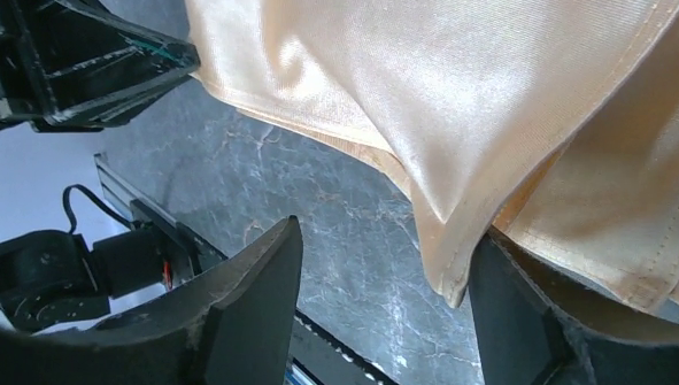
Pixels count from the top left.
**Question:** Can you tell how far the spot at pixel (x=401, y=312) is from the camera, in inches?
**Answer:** 9.3 inches.

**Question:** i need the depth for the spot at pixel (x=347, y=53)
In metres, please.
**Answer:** 0.202 metres.

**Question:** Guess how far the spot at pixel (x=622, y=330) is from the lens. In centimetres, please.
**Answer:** 6.4 centimetres.

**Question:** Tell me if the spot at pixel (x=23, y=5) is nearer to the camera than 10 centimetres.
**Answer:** Nope.

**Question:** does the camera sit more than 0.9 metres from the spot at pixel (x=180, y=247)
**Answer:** Nope.

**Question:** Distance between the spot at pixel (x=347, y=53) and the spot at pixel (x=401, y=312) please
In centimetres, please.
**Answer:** 12.2 centimetres.

